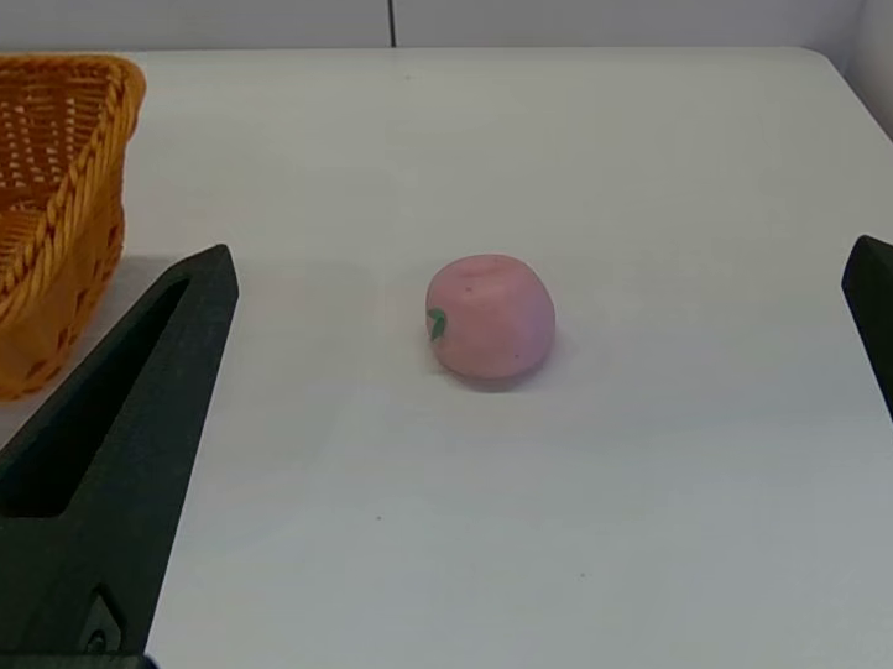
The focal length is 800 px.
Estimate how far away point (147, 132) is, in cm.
62.9
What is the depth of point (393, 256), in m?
0.490
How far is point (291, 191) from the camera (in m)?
0.553
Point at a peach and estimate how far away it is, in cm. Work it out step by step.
Position in the image: (491, 315)
Endpoints: (427, 321), (555, 321)
Span in pixels = 555 − 427 = 128 px
True span ≈ 6.2 cm
Depth = focal length × true span ÷ span in pixels = 800 × 6.2 ÷ 128 = 38.8 cm
